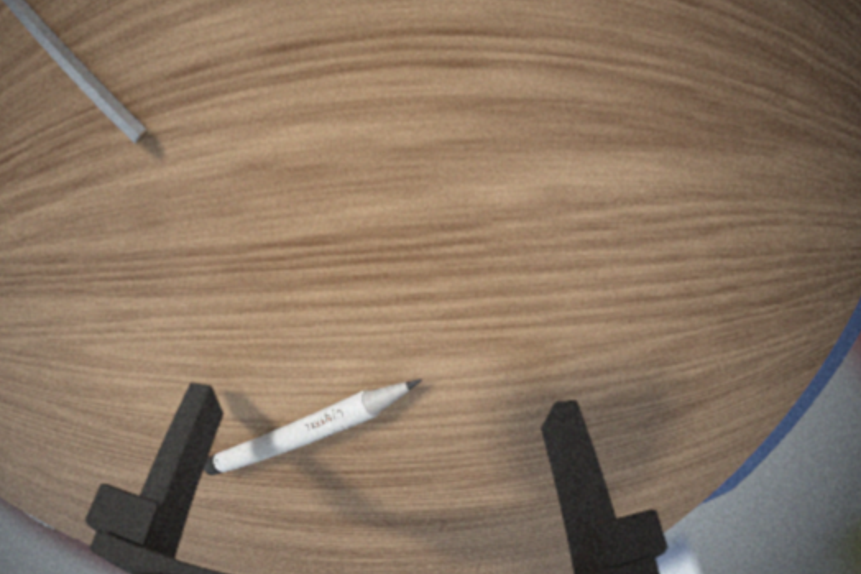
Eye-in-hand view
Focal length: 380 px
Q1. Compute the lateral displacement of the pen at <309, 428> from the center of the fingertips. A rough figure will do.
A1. 2 centimeters left.

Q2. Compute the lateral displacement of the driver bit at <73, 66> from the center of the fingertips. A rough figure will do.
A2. 6 centimeters left.

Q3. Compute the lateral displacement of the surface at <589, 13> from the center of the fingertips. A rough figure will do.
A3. 4 centimeters right.

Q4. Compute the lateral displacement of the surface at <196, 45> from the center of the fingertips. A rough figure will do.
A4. 4 centimeters left.

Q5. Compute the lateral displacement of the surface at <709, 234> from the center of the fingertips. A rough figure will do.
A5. 9 centimeters right.

